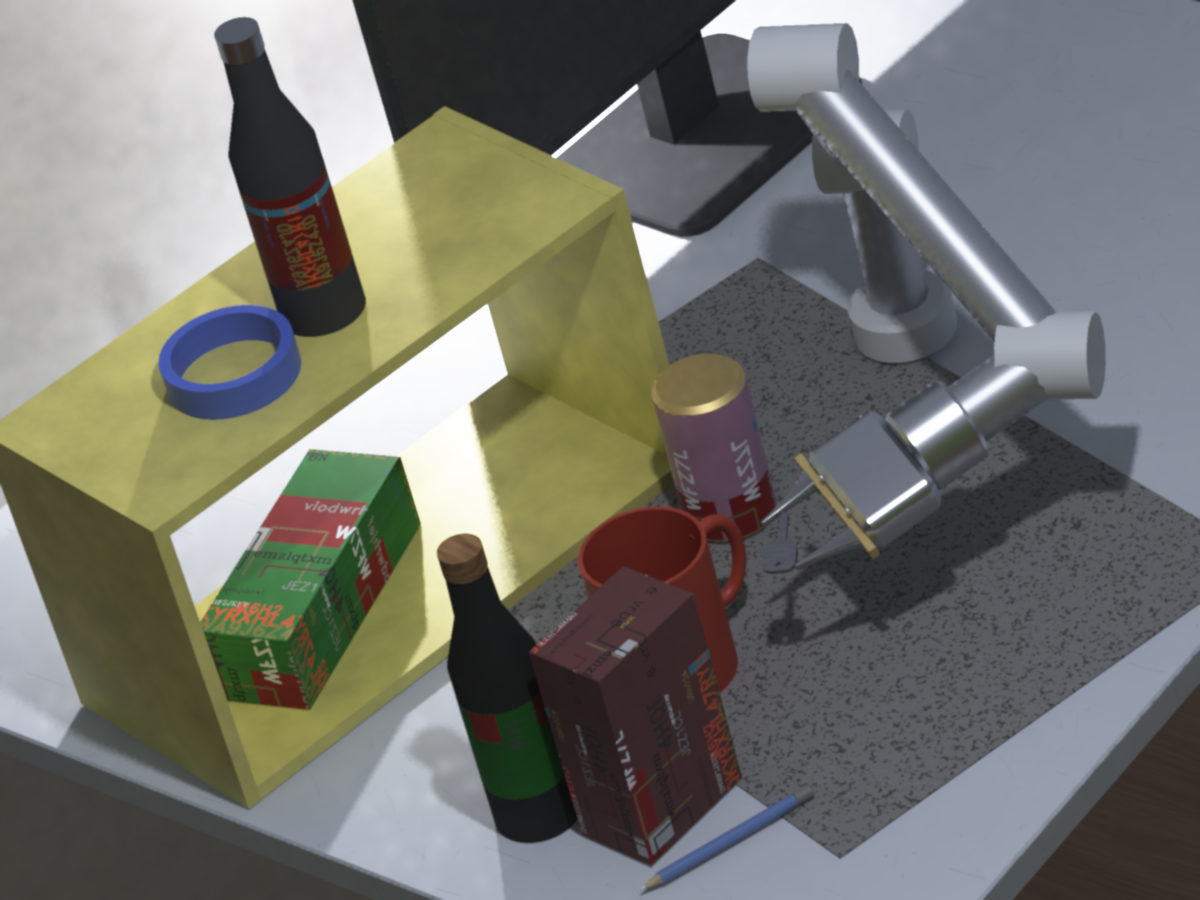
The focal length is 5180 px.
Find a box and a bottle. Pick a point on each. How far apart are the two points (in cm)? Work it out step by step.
Box: at (636, 714), depth ≈ 330.4 cm
Bottle: at (502, 701), depth ≈ 333.1 cm
Gap in the image plane ≈ 8.6 cm
Depth gap = 333.1 - 330.4 = 2.7 cm
Straight-line distance = √(gap in the image plane² + depth gap²) = √(8.6² + 2.7²) = 9.0 cm
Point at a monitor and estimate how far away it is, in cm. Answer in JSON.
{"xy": [576, 74], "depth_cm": 385.5}
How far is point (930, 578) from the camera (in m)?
3.528
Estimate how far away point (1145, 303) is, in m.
3.717
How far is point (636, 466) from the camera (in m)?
3.675
